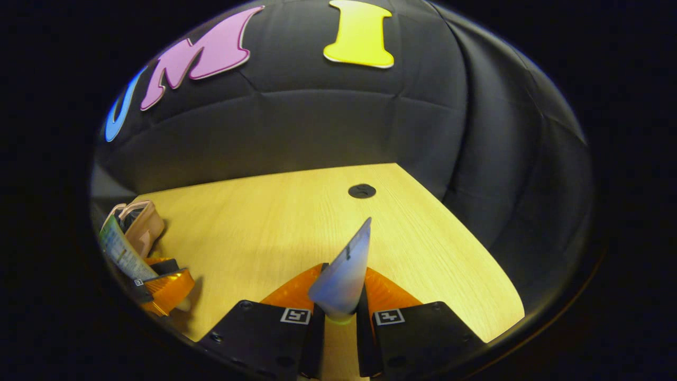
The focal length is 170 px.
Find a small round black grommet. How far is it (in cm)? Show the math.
Position in the image: (363, 191)
Opposite edges: (348, 191), (375, 191)
Apparent size = 375 - 348 = 27 px
Real size: about 5.6 cm
Distance from the camera = focal length * real size / apparent size = 170 * 5.6 / 27 = 35.3 cm
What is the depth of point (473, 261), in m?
0.16
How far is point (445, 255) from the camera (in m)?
0.18
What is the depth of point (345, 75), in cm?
28.0
